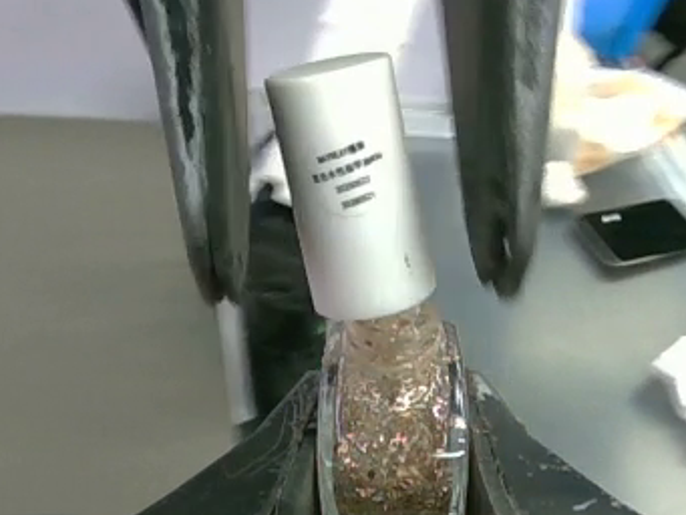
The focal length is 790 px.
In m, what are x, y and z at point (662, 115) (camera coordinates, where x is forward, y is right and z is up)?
(0.856, 0.355, 0.157)

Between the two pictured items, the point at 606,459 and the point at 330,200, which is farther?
the point at 606,459

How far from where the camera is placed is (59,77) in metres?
0.74

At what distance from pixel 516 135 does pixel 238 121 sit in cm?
3.4

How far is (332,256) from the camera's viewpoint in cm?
10.1

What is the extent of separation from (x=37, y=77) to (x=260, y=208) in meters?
0.36

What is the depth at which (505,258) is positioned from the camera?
9.2 centimetres

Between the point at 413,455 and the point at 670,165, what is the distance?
0.90m

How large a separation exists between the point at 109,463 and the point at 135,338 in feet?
0.34

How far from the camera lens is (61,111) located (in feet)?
2.50

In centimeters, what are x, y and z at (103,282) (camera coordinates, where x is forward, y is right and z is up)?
(62.0, -18.5, -2.0)

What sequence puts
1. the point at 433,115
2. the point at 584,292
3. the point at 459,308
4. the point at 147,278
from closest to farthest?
the point at 147,278 → the point at 459,308 → the point at 584,292 → the point at 433,115

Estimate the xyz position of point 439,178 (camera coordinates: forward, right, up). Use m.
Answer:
(0.797, 0.098, 0.080)

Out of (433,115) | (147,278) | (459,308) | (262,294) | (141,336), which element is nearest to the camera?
(262,294)

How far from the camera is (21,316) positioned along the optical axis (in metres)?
0.58

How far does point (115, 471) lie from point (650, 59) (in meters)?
1.51

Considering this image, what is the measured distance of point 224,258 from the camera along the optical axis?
0.305ft

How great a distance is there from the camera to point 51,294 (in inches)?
23.70

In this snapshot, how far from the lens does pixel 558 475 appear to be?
93mm

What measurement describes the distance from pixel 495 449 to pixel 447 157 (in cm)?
74.0

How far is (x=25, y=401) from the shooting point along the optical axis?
0.54 metres

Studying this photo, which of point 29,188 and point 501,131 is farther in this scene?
point 29,188

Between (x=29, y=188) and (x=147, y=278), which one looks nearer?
(x=147, y=278)
